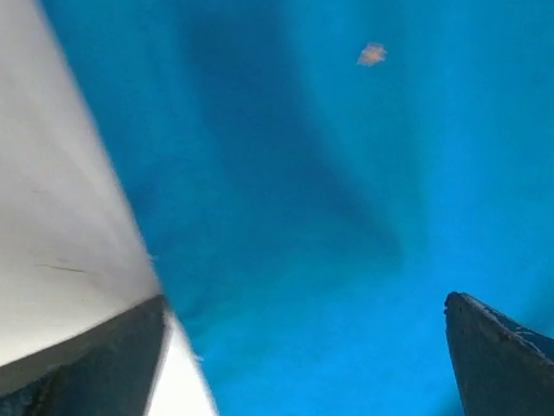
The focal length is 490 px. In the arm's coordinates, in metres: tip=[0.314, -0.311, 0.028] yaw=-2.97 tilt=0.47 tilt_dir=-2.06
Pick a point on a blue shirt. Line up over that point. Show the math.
Blue shirt: pixel (402, 169)
Going straight down, the gripper lands at: (287, 281)
Gap right in the picture ~ 0.039 m
Gap up in the picture ~ 0.035 m
Picture right, in the arm's axes = (cos(yaw), sin(yaw)) = (cos(-2.97), sin(-2.97)) = (-0.985, -0.171)
Picture up, in the arm's axes = (-sin(yaw), cos(yaw)) = (0.171, -0.985)
Move = gap right * picture right + gap up * picture up = 0.039 * (-0.985, -0.171) + 0.035 * (0.171, -0.985) = (-0.032, -0.041) m
Target = tip + move = (0.314, -0.311) + (-0.032, -0.041) = (0.282, -0.352) m
Length of the move = sqrt((-0.032)**2 + (-0.041)**2) = 0.052 m
Lined up before moving (within 0.02 m)? 0.052 >= 0.02, so no
